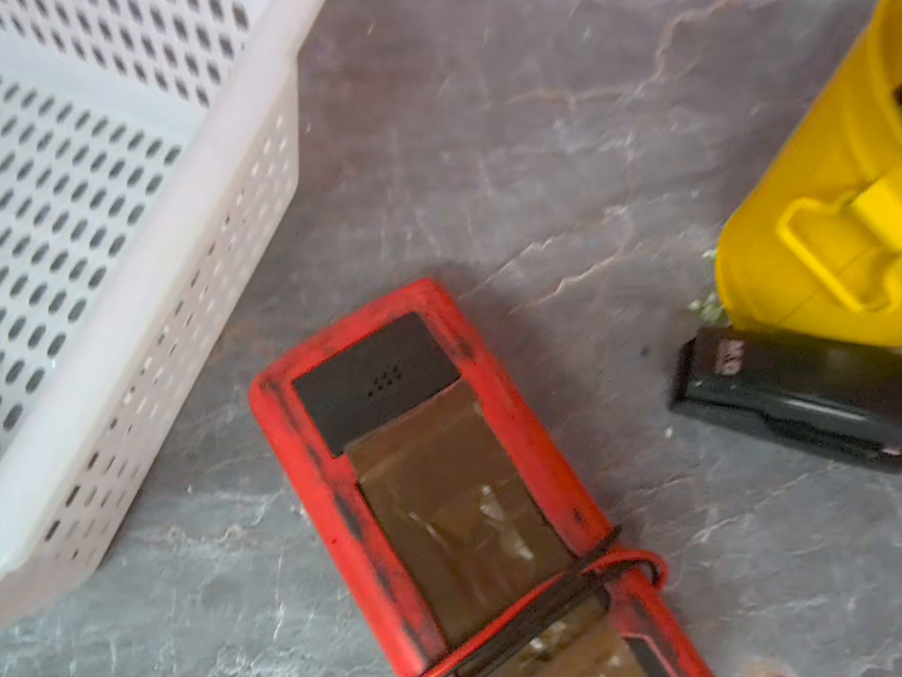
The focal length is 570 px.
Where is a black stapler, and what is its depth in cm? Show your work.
Location: (854, 404)
Opposite edges: (812, 453), (840, 342)
Apparent size = sqrt((840 - 812)^2 + (453 - 342)^2) = 114 px
True size: about 4.6 cm
Depth = focal length * true size / apparent size = 570 * 4.6 / 114 = 23.0 cm
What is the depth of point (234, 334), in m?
0.255
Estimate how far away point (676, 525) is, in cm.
24.0
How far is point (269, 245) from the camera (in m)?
0.264
